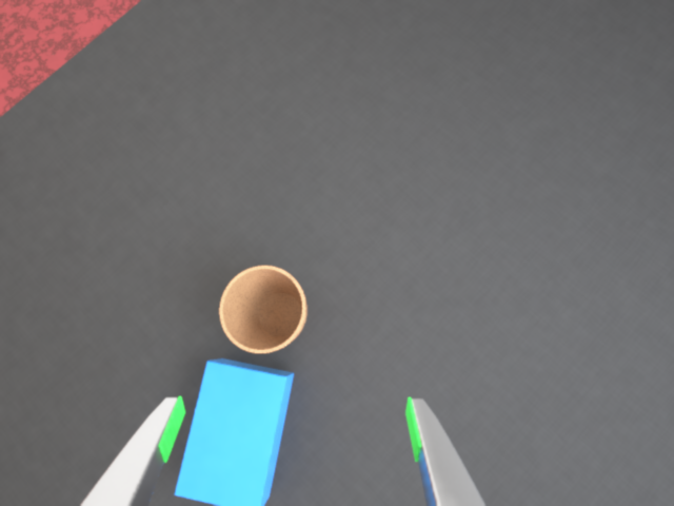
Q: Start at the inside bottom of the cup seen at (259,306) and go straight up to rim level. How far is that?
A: Around 0.067 m
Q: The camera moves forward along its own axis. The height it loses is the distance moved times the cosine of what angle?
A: Around 13°
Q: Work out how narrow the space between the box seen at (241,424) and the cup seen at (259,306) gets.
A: Around 0.019 m
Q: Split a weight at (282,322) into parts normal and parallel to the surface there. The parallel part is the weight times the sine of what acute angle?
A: Around 0°
